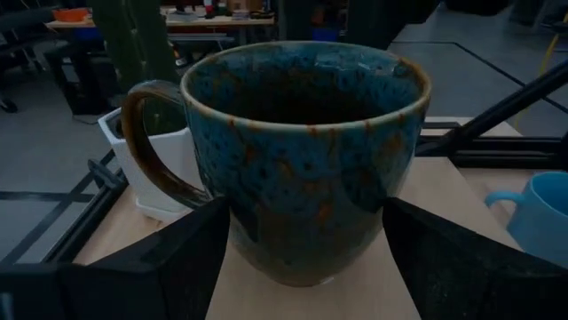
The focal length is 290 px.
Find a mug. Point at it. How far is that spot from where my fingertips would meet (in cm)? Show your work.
Where the fingertips would meet: pixel (312, 213), depth: about 11.0 cm
Mug: pixel (306, 160), depth: about 8.4 cm
Ahead = object depth - fingertip depth = 8.4 - 11.0 = -2.6 cm
Right of the fingertips: about -0.4 cm
Down from the fingertips: about -2.0 cm
Distance = sqrt(ahead^2 + right^2 + down^2) = sqrt((-2.6)^2 + (-0.4)^2 + (-2.0)^2) = 3.3 cm
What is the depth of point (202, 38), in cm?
254.1
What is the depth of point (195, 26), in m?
2.451
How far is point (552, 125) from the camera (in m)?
2.203
